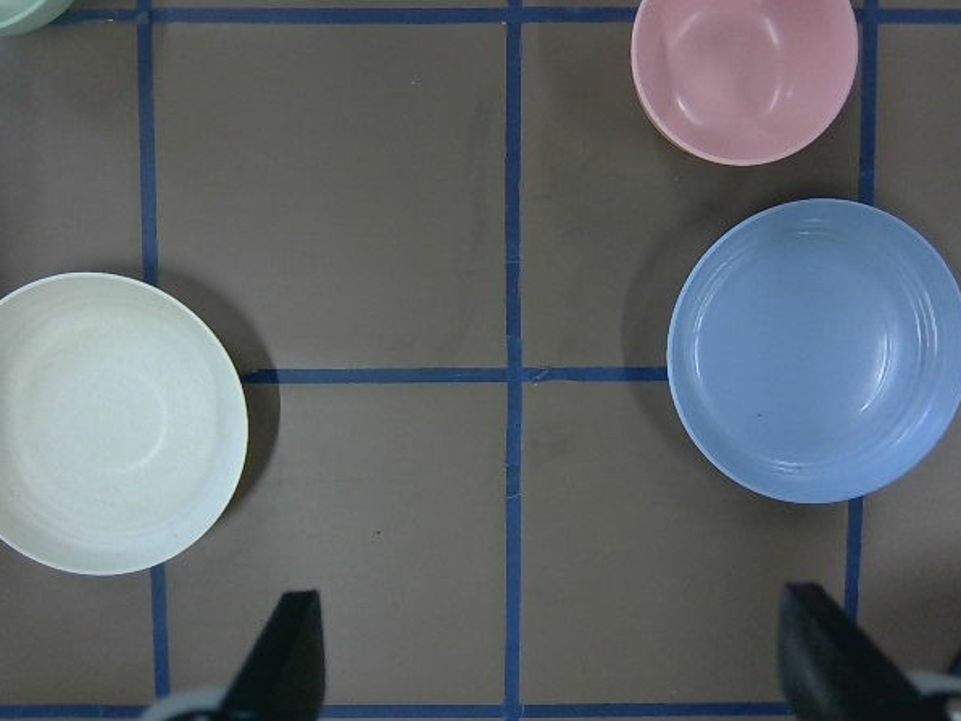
the blue plate at (x=821, y=349) sideways correction = Right by 21 cm
the cream plate at (x=102, y=423) distance (gripper tips) = 44 cm
the blue plate at (x=821, y=349) ahead of fingertips along the gripper's pointing direction = 36 cm
